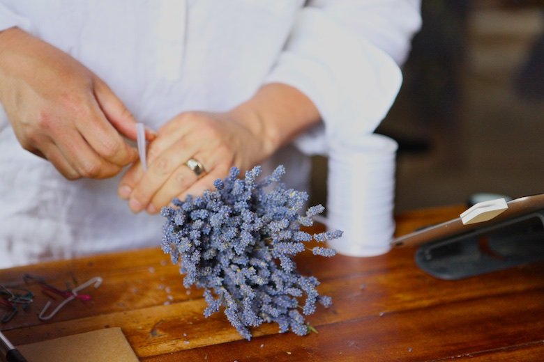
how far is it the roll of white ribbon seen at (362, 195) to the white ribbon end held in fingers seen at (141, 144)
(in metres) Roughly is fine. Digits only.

0.26

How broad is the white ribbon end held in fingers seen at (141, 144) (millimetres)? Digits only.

9

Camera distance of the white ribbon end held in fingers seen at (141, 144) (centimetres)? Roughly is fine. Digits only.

106

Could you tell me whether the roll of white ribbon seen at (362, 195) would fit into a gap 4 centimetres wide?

no

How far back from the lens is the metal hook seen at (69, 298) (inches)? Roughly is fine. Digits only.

39

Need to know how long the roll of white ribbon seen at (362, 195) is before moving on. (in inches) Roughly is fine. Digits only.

5

